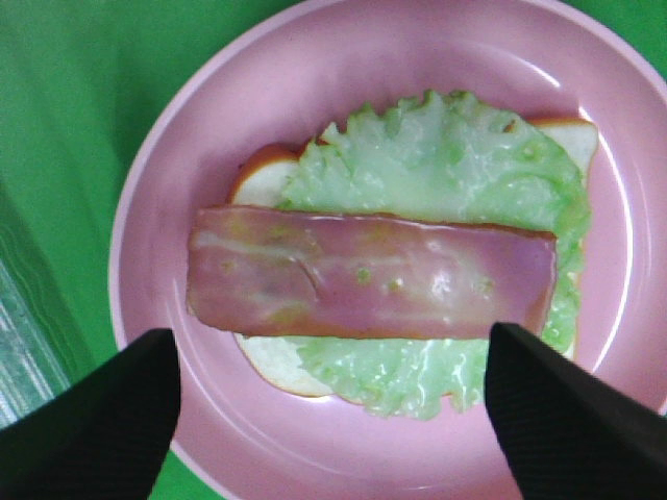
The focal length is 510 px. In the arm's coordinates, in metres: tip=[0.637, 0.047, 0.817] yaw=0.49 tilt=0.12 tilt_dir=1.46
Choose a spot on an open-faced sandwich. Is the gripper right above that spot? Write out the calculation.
Open-faced sandwich: pixel (362, 255)
Where the gripper would land: (317, 279)
Error right in the picture: about 0.015 m
Error up in the picture: about 0.008 m
Picture right, in the arm's axes = (cos(yaw), sin(yaw)) = (cos(0.49), sin(0.49)) = (0.882, 0.471)
Picture up, in the arm's axes = (-sin(yaw), cos(yaw)) = (-0.471, 0.882)
Move = error right * picture right + error up * picture up = 0.015 * (0.882, 0.471) + 0.008 * (-0.471, 0.882) = (0.009, 0.014) m
Goal = tip + move = (0.637, 0.047) + (0.009, 0.014) = (0.646, 0.061) m
Distance to move = sqrt(0.009^2 + 0.014^2) = 0.017 m
Lined up (within 0.02 m)? 0.017 < 0.02, so yes
